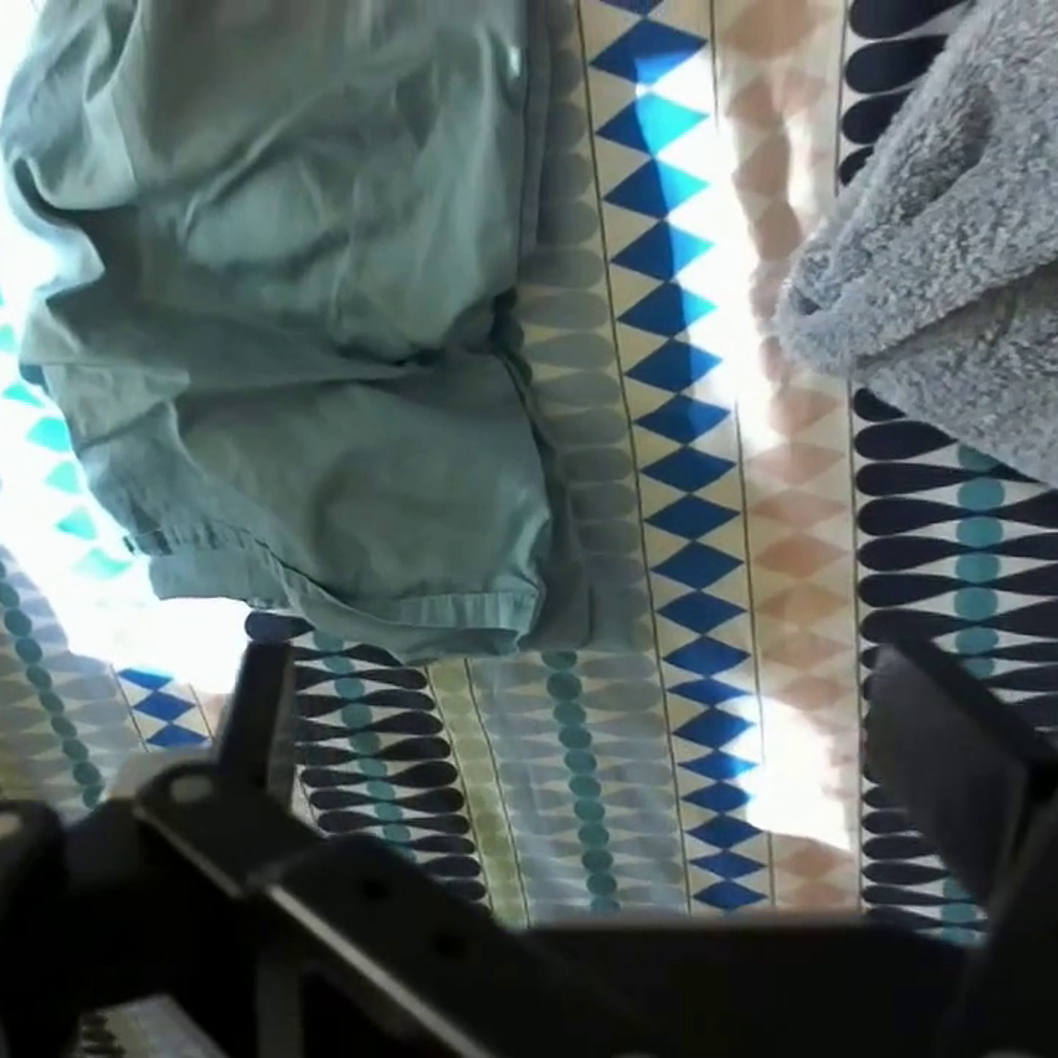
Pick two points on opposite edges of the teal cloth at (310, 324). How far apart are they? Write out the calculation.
True size ≈ 20.5 cm
Opposite edges: (24, 351), (495, 307)
Apparent size = √((495 − 24)² + (351 − 307)²) = 473 px
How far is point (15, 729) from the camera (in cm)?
67.9
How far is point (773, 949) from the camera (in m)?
0.094
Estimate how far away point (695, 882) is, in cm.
60.5
